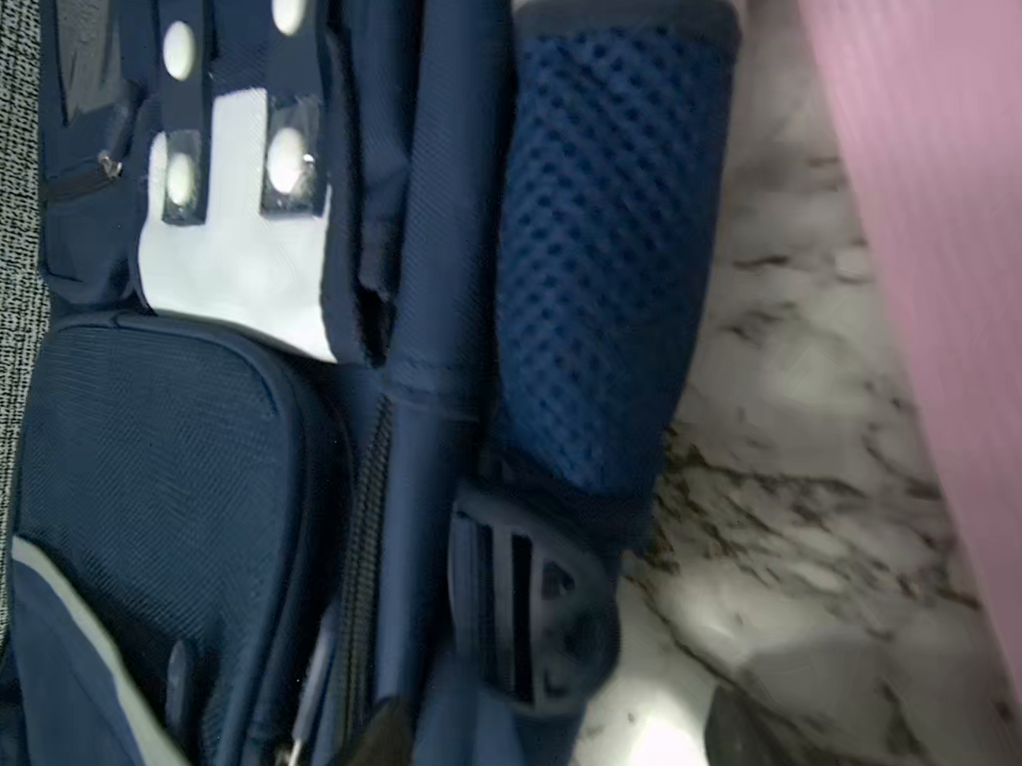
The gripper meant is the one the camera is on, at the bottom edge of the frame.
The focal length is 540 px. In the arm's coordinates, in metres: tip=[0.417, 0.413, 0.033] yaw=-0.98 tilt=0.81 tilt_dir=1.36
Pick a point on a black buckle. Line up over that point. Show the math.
Black buckle: at (535, 614)
Going straight down, the gripper lands at: (622, 705)
Gap right in the image ≈ 0.004 m
Gap up in the image ≈ 0.024 m
Image right, in the arm's axes = (cos(yaw), sin(yaw)) = (cos(-0.98), sin(-0.98)) = (0.557, -0.830)
Image up, in the arm's axes = (-sin(yaw), cos(yaw)) = (0.830, 0.557)
Move = gap right * image right + gap up * image up = 0.004 * (0.557, -0.830) + 0.024 * (0.830, 0.557) = (0.022, 0.010) m
Target = tip + move = (0.417, 0.413) + (0.022, 0.010) = (0.439, 0.423) m
Length of the move = sqrt(0.022^2 + 0.010^2) = 0.024 m
Lined up before moving (within 0.02 m)? 0.024 >= 0.02, so no
